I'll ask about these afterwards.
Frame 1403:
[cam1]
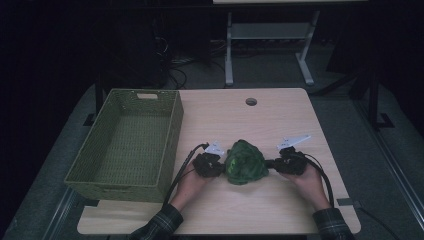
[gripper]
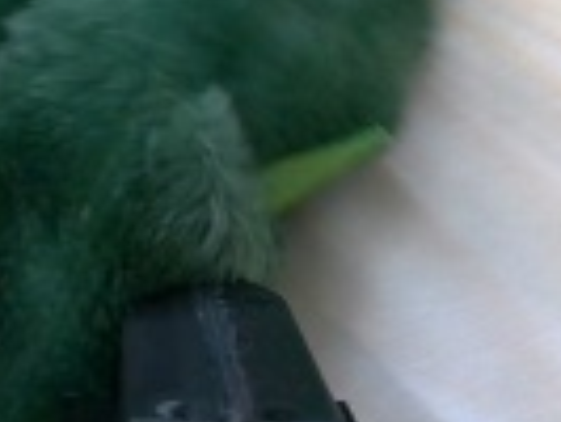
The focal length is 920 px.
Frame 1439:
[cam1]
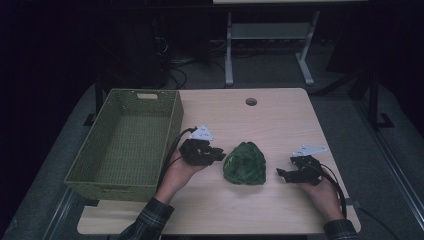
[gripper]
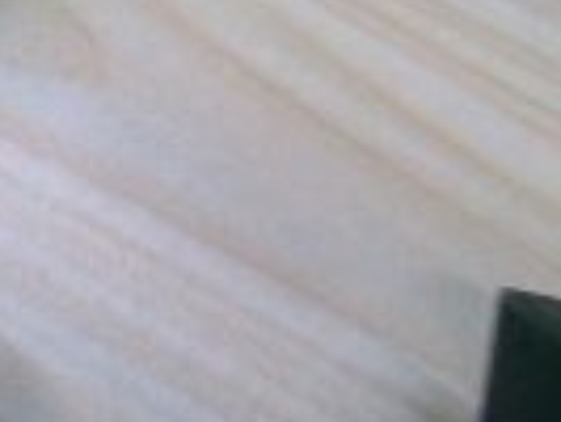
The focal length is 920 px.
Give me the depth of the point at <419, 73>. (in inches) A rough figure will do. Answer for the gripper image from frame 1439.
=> Looks like 5 inches.
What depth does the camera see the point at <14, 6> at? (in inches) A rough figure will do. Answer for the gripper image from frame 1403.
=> Approximately 4 inches.
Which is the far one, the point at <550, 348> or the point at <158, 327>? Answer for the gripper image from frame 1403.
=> The point at <550, 348>, it's more distant.
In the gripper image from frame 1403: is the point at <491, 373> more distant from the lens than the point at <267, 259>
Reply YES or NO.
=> YES
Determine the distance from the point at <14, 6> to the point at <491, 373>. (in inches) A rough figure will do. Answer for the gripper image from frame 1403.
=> ~3 inches
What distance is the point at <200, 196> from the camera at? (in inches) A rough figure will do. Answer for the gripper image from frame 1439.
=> About 5 inches from the camera.
